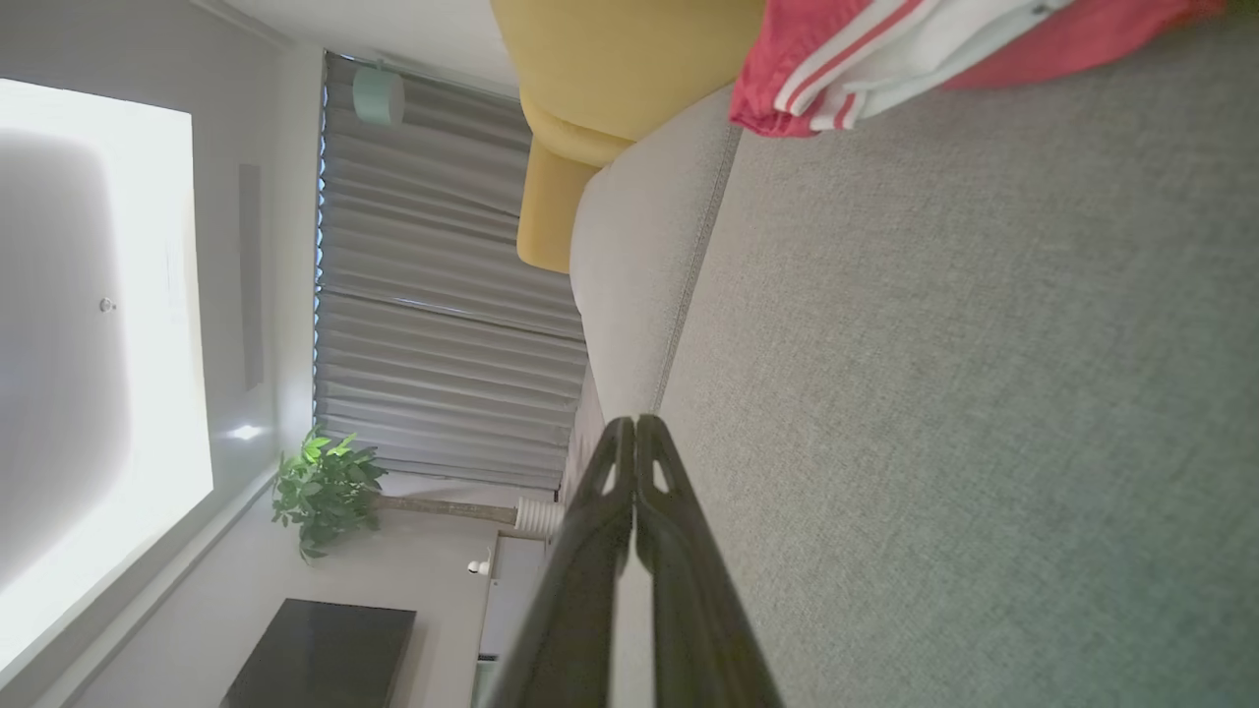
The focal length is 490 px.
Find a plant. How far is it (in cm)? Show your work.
Pixel: (326, 493)
Edges: (274, 514), (373, 464)
Apparent span = √((373 - 274)² + (514 - 464)²) = 111 px
Real span ≈ 68.8 cm
Distance from the camera = focal length · real span / apparent span = 490 · 68.8 / 111 = 303.7 cm
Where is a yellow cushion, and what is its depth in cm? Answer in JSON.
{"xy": [557, 178], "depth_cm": 256.5}
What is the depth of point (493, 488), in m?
4.140
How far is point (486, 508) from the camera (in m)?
3.520
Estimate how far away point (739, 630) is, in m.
0.061
